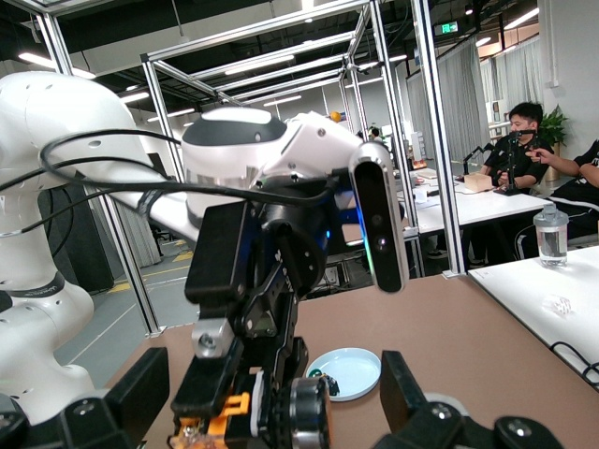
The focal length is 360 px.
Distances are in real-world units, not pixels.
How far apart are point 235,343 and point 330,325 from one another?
0.95m

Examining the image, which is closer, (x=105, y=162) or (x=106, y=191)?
(x=106, y=191)

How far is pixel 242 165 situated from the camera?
0.30m

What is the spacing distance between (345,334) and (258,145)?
88.1 centimetres

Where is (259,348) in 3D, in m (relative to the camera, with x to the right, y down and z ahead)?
(-0.029, 0.084, 0.248)

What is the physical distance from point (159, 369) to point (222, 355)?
82 millimetres

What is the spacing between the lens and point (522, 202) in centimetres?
211.0

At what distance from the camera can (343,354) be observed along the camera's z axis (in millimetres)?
942

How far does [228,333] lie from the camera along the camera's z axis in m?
0.23

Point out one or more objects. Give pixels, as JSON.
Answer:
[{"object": "switch", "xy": [329, 384]}]

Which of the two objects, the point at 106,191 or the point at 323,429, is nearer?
the point at 323,429

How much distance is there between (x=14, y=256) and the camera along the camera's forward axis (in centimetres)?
60.9

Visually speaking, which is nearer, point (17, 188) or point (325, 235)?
point (325, 235)

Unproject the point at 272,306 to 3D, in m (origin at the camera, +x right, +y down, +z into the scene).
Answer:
(-0.021, 0.057, 0.259)

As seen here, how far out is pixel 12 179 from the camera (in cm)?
44.4

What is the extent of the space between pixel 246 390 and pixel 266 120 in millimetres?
213

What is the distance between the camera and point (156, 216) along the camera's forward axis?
1.306 ft

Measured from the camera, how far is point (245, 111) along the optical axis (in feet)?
1.04
